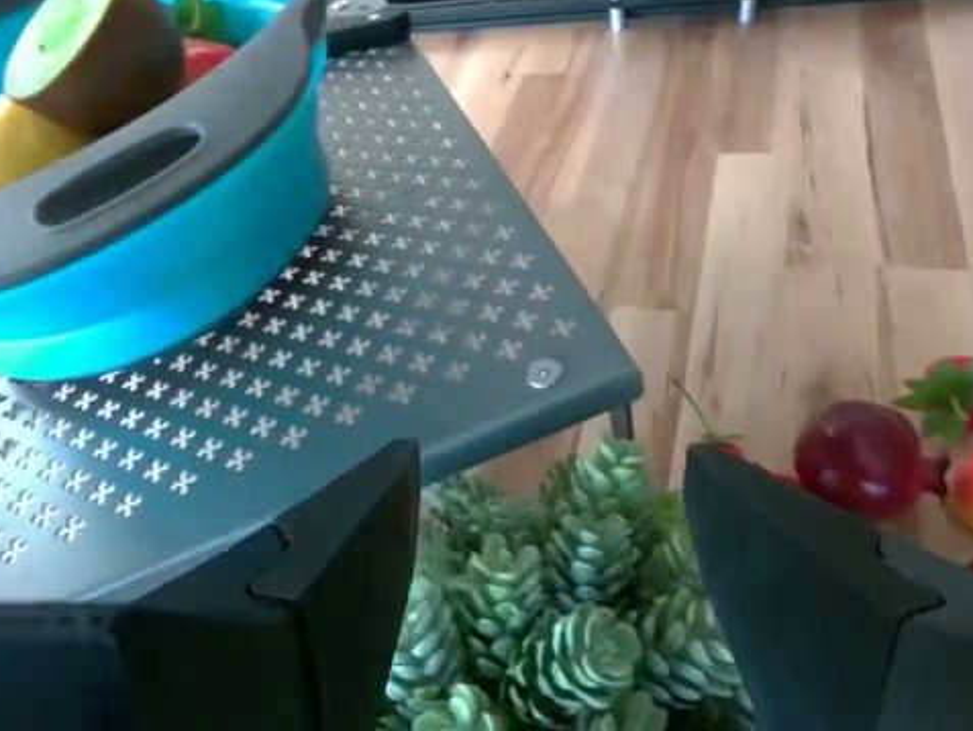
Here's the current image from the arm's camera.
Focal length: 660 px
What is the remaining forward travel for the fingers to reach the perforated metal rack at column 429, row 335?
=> About 9.5 centimetres
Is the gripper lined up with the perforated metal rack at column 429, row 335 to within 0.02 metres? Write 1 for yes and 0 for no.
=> 0
